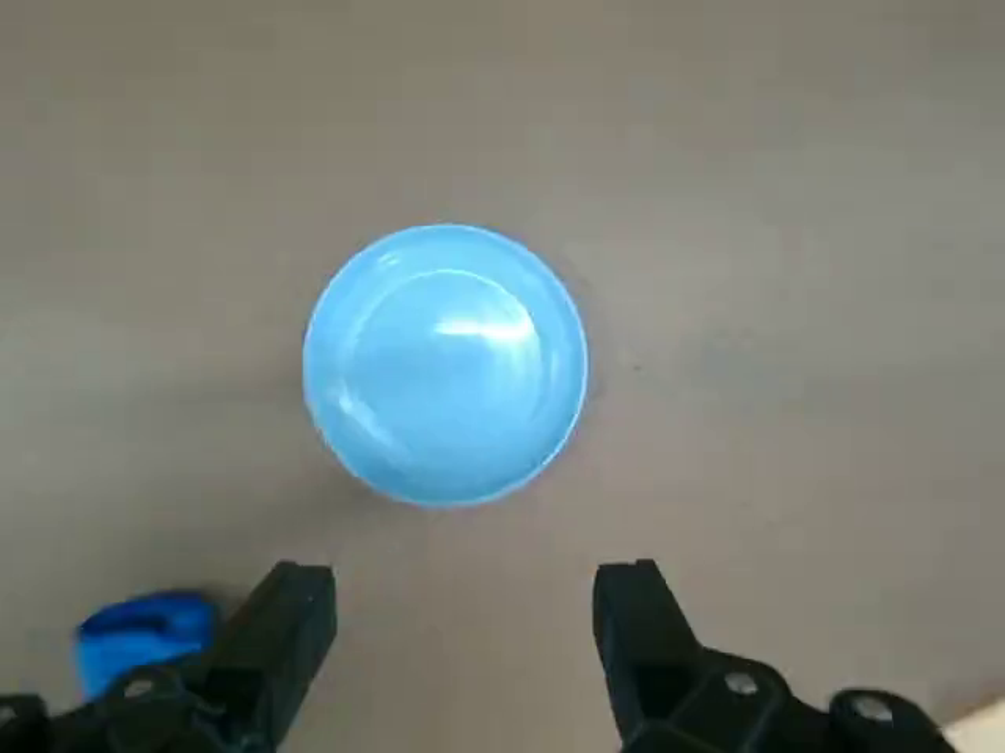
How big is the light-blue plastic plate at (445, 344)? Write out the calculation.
True size ≈ 19.5 cm
Edges: (303, 366), (586, 366)
Size in the image = 586 − 303 = 283 px
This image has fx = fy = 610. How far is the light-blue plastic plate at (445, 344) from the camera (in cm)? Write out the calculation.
Distance = focal length × true size / size in the image = 610 × 19.5 / 283 = 42.0 cm
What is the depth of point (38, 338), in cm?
42.1
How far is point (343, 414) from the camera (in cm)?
42.7
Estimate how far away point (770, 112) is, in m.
0.440
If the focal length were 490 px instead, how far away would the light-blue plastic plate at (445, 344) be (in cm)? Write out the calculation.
Distance = focal length × true size / size in the image = 490 × 19.5 / 283 = 33.8 cm
